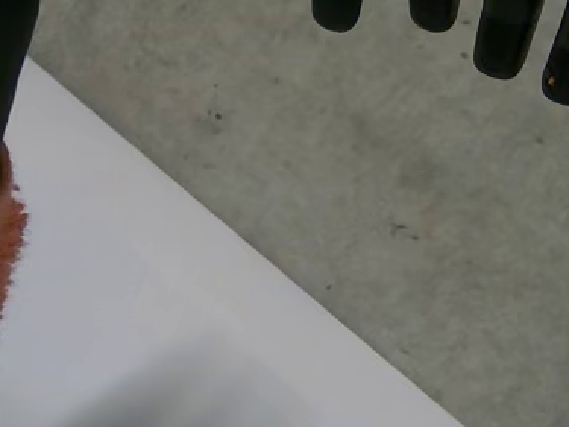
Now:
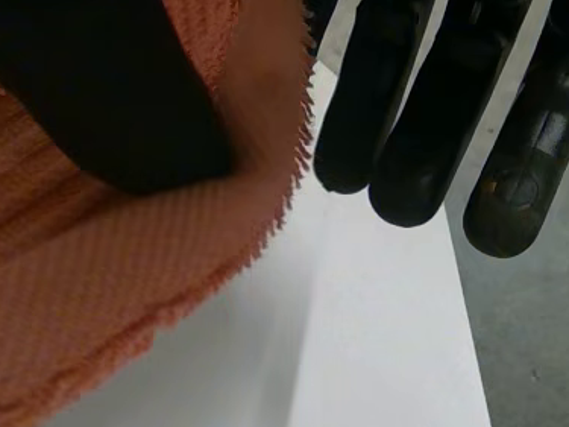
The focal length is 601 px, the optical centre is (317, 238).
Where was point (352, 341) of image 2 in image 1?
out of view
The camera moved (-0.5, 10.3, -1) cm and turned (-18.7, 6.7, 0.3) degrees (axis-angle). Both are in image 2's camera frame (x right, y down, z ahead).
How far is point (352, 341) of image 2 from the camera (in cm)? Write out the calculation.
In image 1: out of view, so can't triangulate
Depth by eye ≈ 26.3 cm
